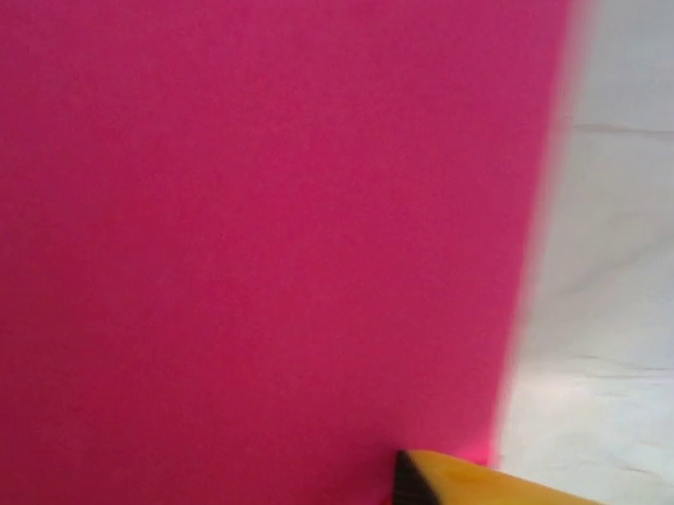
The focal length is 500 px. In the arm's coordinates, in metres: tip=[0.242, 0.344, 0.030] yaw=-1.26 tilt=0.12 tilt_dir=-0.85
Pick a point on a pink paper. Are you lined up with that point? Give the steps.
Pink paper: at (197, 235)
Going straight down, the gripper lands at: (288, 473)
Offset right in the image ≈ -0.013 m
Offset up in the image ≈ 0.046 m
Image right, in the arm's axes = (cos(yaw), sin(yaw)) = (cos(-1.26), sin(-1.26)) = (0.306, -0.952)
Image up, in the arm's axes = (-sin(yaw), cos(yaw)) = (0.952, 0.306)
Move = offset right × image right + offset up × image up = -0.013 × (0.306, -0.952) + 0.046 × (0.952, 0.306) = (0.040, 0.026) m
Target = tip + move = (0.242, 0.344) + (0.040, 0.026) = (0.282, 0.370) m
Length of the move = √(0.040² + 0.026²) = 0.048 m
Lined up (within 0.02 m)? 0.048 ≥ 0.02, so no
